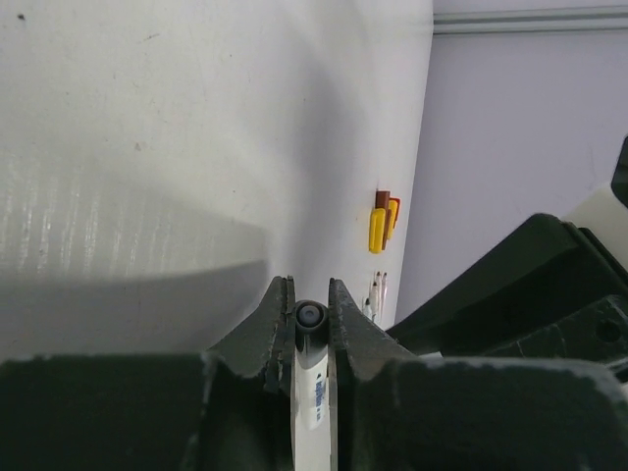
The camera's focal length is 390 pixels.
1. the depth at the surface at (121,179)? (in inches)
3.2 in.
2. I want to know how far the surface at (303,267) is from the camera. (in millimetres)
195 mm.
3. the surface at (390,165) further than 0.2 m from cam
Yep.
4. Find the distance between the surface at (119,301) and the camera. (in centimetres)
8.4 cm.
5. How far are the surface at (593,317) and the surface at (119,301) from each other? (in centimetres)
15.9 cm.
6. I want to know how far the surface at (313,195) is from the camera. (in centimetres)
19.6 cm.
